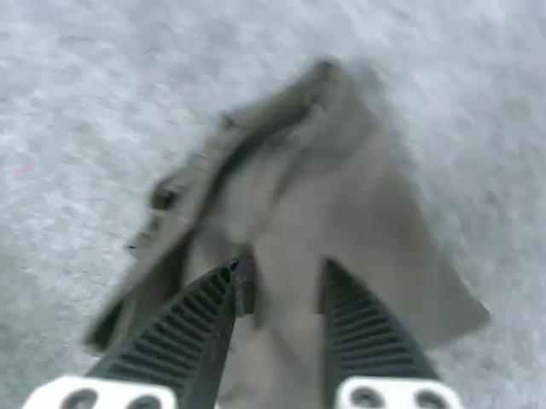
Question: Could you estimate how far the surface at x=368, y=385 is from the camera in mm?
Answer: approx. 75 millimetres

Question: I'm checking: the surface at x=38, y=296 further than 87 millimetres from the camera? Return a boolean.
Answer: true

Question: Which of the surface at x=84, y=239 or the surface at x=485, y=359 is the shorter distance from the camera?
Answer: the surface at x=84, y=239

Question: Say whether the surface at x=36, y=131 is located less than 400 millimetres from the camera that shot this. Return a boolean.
Answer: true

Question: Give me the range from the camera to the surface at x=479, y=214. (in mm)
Answer: approx. 213 millimetres

Question: From this vantage point, how far off is the surface at x=210, y=137 in mm?
Answer: approx. 191 millimetres

